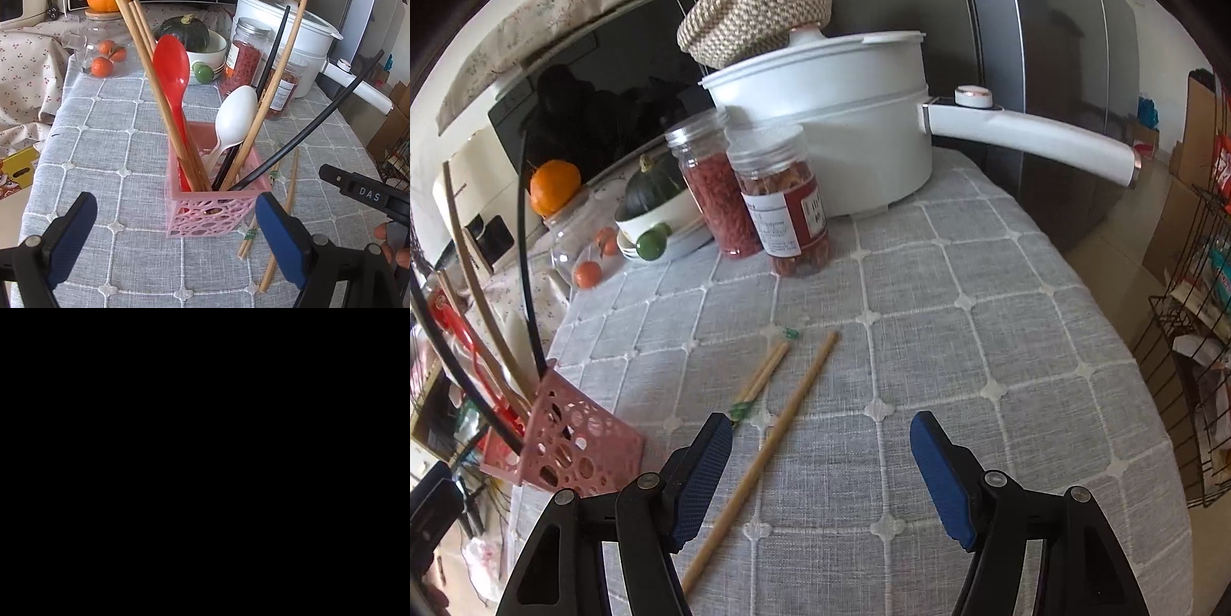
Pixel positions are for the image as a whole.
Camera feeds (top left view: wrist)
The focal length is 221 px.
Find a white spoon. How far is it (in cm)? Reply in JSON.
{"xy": [237, 111], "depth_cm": 17.2}
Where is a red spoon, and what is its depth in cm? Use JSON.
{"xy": [172, 69], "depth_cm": 15.0}
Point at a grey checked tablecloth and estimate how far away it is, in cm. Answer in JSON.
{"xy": [120, 269], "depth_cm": 18.2}
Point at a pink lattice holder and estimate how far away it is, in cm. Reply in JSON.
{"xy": [213, 215], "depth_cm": 17.7}
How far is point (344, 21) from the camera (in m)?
0.402
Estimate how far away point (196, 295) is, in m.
0.171
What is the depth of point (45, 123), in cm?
49.8
